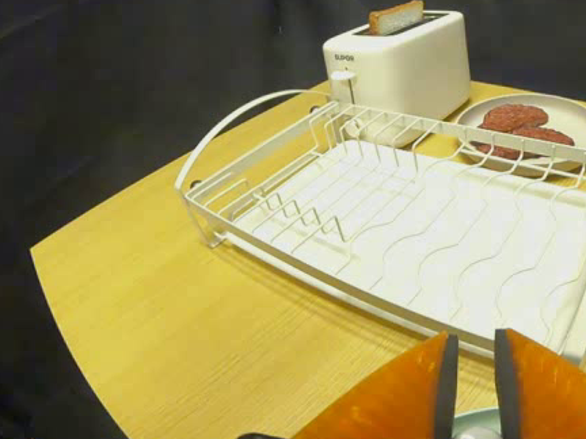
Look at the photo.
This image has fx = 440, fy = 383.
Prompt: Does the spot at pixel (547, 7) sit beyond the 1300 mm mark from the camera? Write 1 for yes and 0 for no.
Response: 0

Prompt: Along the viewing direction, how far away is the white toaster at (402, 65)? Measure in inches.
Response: 19.0 in

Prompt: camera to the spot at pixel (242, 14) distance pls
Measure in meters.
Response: 0.905 m

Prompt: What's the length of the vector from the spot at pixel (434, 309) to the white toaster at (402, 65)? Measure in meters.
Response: 0.326 m

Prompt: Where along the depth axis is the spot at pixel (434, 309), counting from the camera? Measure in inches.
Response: 13.2 in

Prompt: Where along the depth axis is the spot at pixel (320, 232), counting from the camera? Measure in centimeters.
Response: 45.8 cm

